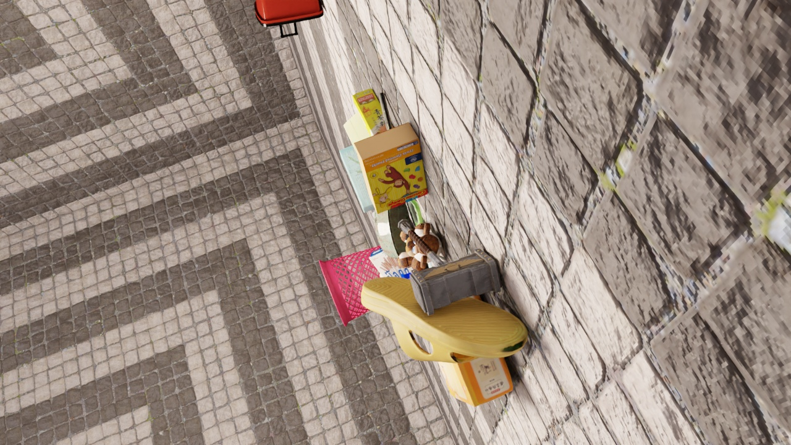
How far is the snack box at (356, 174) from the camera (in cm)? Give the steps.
Edges: (346, 147), (367, 211)
Physical span across the line of sight: about 17.6 cm
Span in pixels = sqrt((367 - 346)^2 + (211 - 147)^2) = 67 px
Focal length: about 570 px
Distance from the camera = focal length * physical span / span in pixels = 570 * 17.6 / 67 = 149.7 cm
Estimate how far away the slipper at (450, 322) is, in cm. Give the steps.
Edges: (360, 296), (526, 343)
Physical span across the line of sight: about 22.0 cm
Span in pixels = sqrt((526 - 360)^2 + (343 - 296)^2) = 173 px
Distance from the camera = focal length * physical span / span in pixels = 570 * 22.0 / 173 = 72.5 cm
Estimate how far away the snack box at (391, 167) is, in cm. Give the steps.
Edges: (378, 133), (403, 203)
Physical span across the line of sight: about 11.6 cm
Span in pixels = sqrt((403 - 378)^2 + (203 - 133)^2) = 74 px
Distance from the camera = focal length * physical span / span in pixels = 570 * 11.6 / 74 = 89.4 cm
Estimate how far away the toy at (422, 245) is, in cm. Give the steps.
Edges: (399, 221), (438, 266)
Physical span across the line of sight: about 10.5 cm
Span in pixels = sqrt((438 - 399)^2 + (266 - 221)^2) = 60 px
Distance from the camera = focal length * physical span / span in pixels = 570 * 10.5 / 60 = 99.8 cm
